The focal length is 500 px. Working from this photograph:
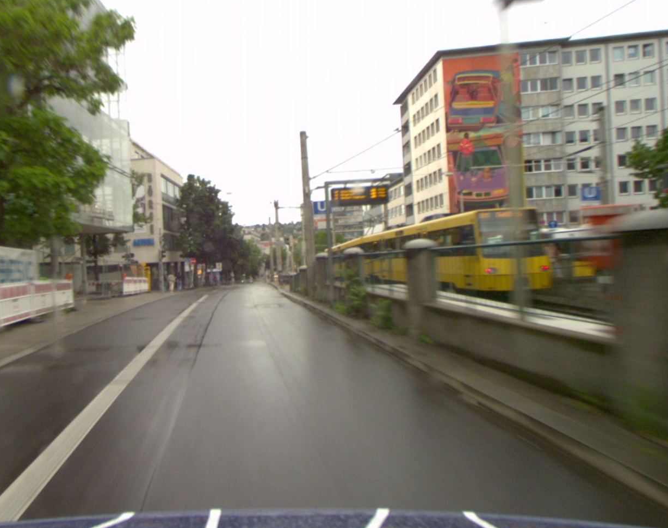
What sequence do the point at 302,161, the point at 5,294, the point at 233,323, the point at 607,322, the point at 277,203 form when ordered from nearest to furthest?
1. the point at 607,322
2. the point at 5,294
3. the point at 233,323
4. the point at 302,161
5. the point at 277,203

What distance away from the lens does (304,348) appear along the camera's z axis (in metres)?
9.30

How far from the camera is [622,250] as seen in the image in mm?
4727

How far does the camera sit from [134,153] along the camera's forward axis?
48.5 m

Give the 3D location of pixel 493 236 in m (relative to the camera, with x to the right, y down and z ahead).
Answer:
(6.75, -1.27, 25.00)

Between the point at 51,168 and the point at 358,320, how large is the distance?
967 centimetres

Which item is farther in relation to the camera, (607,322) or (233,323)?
(233,323)

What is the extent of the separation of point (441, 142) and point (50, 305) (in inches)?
2026

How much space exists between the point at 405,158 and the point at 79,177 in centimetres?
6247

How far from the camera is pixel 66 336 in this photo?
34.0ft

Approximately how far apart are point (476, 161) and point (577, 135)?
10501 millimetres

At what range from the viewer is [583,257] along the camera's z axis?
16.5 ft

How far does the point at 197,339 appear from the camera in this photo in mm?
10263

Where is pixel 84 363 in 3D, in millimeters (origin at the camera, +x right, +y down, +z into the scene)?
(-4214, 1682, 7597)

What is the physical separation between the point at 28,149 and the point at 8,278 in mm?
5244

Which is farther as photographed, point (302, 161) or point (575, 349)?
point (302, 161)

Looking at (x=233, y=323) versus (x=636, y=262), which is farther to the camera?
(x=233, y=323)

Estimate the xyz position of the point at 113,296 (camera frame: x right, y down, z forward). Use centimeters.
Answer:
(-1168, 171, 2414)

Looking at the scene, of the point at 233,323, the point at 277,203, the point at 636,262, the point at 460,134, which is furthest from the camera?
the point at 460,134

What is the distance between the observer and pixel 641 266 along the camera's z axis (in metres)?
4.24

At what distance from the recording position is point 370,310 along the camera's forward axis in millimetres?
11429

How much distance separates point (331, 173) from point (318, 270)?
4614 mm

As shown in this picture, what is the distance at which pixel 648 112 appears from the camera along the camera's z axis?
195 feet
